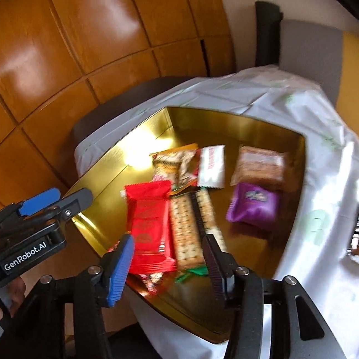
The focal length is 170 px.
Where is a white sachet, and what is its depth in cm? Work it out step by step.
Position in the image: (211, 163)
Opposite edges: (199, 165), (224, 167)
Apparent size = √((224 - 199)² + (167 - 165)²) = 25 px
Actual size ≈ 3.6 cm
Depth = focal length · actual size / apparent size = 170 · 3.6 / 25 = 24.5 cm
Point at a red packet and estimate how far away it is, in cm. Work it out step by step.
Position in the image: (149, 221)
Opposite edges: (129, 229), (170, 227)
Apparent size = √((170 - 129)² + (229 - 227)²) = 41 px
Actual size ≈ 4.5 cm
Depth = focal length · actual size / apparent size = 170 · 4.5 / 41 = 18.7 cm
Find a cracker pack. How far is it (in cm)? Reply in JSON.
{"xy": [188, 229], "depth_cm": 17.5}
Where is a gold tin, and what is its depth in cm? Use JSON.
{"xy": [274, 129], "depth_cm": 20.9}
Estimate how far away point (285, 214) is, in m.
0.153
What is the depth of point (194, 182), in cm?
21.4
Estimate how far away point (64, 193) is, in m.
0.836
